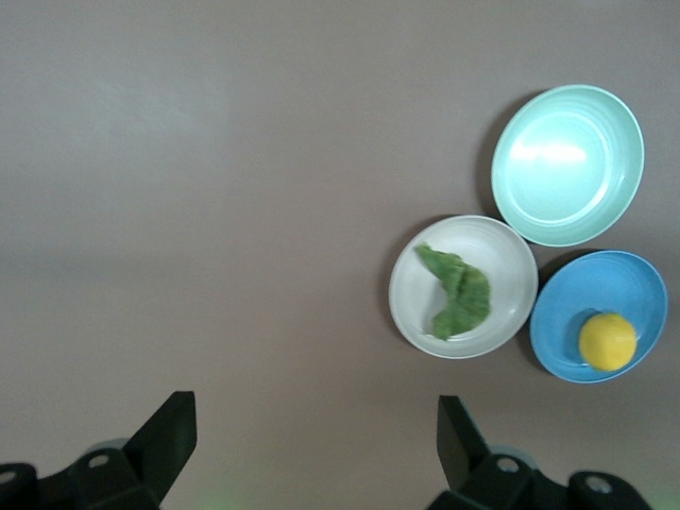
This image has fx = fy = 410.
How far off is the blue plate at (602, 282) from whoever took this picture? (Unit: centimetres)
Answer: 57.3 cm
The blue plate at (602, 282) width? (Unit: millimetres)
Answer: 198 mm
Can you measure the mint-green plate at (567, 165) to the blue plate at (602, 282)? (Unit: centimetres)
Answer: 17.6 cm
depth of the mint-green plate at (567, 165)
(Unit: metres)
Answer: 0.529 m
